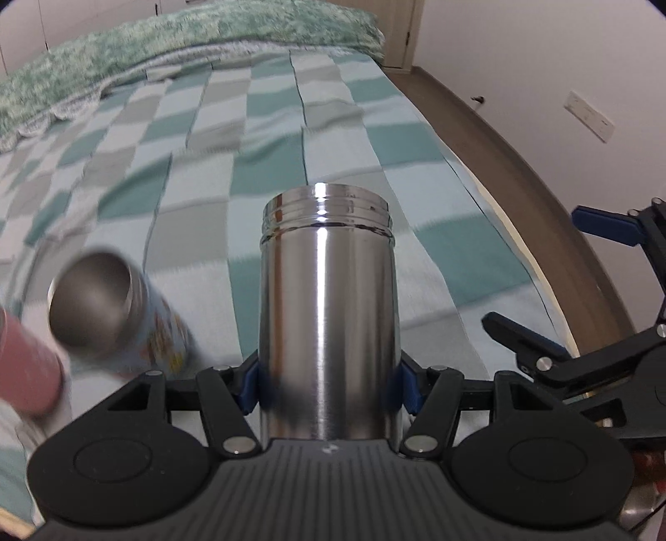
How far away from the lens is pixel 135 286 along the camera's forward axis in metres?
0.161

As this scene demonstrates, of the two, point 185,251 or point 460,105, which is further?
point 460,105

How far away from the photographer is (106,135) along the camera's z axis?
0.440m

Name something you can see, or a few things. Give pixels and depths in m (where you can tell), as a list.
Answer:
- bed (333, 137): 0.422 m
- plain steel cup (327, 316): 0.107 m
- blue cartoon cup (121, 308)
- pink cup (23, 366)

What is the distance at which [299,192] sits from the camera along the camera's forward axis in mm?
119

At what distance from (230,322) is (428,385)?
20.8 cm

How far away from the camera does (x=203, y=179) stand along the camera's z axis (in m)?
0.370

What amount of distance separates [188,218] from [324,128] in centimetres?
24.4

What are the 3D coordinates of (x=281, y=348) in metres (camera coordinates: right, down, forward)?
(-0.020, 0.025, 0.109)

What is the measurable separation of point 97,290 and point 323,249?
184 mm

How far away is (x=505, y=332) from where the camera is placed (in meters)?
0.135

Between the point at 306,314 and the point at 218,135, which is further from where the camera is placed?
the point at 218,135

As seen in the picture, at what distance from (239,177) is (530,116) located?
56.37 inches

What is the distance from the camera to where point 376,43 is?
2.539 ft

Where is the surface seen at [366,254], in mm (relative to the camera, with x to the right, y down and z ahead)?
(11, -9, 116)

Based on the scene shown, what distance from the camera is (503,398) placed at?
0.249ft

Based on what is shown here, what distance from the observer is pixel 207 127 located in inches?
17.56

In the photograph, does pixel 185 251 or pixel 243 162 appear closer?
pixel 185 251
